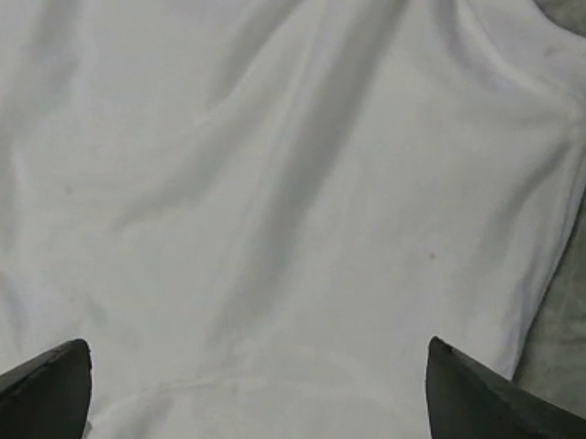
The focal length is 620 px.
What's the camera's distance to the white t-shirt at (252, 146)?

30.8 centimetres.

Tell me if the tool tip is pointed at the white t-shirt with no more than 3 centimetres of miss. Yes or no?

No.

